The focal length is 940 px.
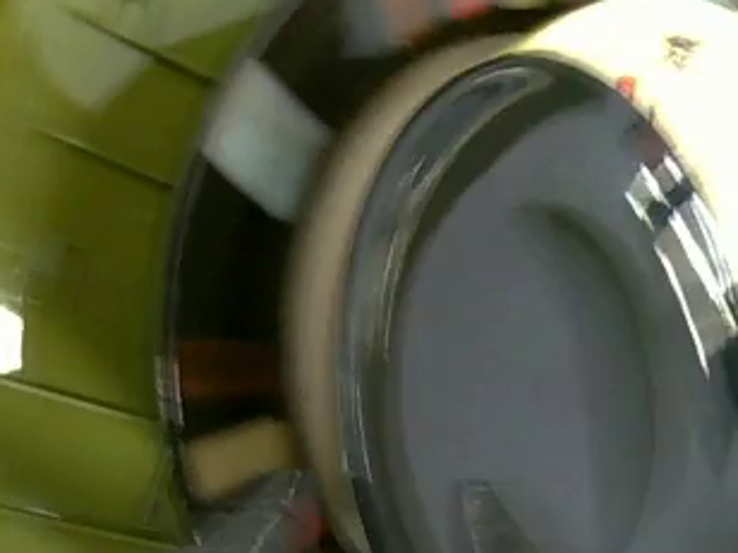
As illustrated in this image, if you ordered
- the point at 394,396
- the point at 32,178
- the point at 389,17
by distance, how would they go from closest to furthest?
the point at 394,396 → the point at 389,17 → the point at 32,178

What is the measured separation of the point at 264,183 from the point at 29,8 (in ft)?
0.288

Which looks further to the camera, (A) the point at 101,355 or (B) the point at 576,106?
(A) the point at 101,355

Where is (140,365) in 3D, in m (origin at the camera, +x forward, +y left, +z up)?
(0.260, 0.063, -0.025)

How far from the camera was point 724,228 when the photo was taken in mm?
230

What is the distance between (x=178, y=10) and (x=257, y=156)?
0.258 ft

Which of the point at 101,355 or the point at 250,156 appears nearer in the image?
the point at 250,156

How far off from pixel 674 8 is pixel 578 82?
43mm

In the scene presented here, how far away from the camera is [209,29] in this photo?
273 millimetres

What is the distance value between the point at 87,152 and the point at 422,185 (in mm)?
103

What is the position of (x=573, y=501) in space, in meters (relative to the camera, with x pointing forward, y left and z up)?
(0.208, -0.047, -0.051)

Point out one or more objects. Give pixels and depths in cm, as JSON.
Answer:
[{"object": "black plate", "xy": [552, 357], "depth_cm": 21.1}]

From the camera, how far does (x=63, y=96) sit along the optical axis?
256 millimetres

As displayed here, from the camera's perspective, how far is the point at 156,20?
0.878 ft

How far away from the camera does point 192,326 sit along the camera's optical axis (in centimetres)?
20.6

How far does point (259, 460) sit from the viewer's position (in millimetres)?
207

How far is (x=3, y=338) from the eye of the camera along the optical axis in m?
0.247

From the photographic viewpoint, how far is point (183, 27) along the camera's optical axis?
0.887ft
